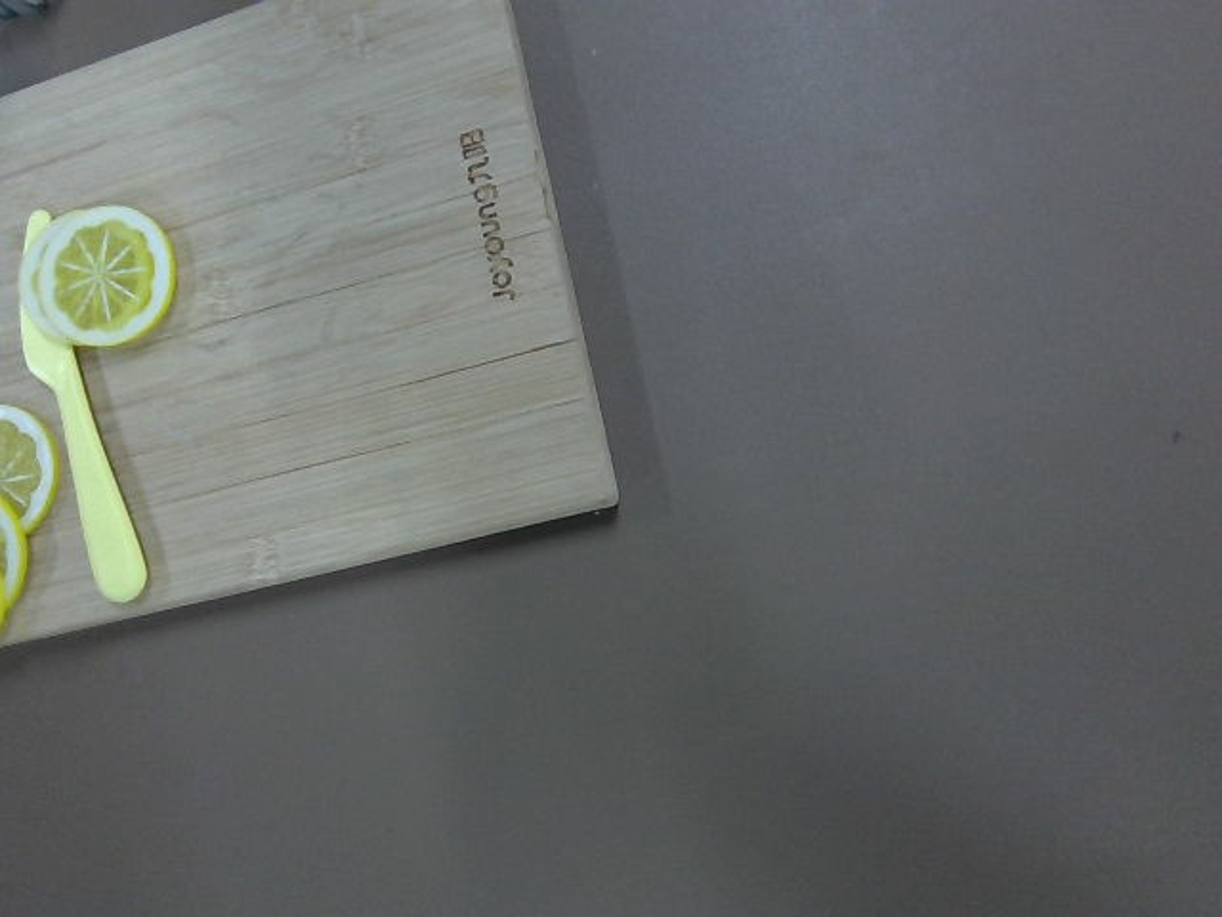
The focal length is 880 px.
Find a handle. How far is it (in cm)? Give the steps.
Position in the image: (117, 558)
Edges: (59, 388), (130, 600)
Apparent size = sqrt((130 - 59)**2 + (600 - 388)**2) = 224 px
Physical size ~ 9.5 cm
Depth = focal length * physical size / apparent size = 880 * 9.5 / 224 = 37.3 cm
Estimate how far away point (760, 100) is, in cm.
34.8
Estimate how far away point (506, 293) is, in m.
0.344
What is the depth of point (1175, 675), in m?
0.308
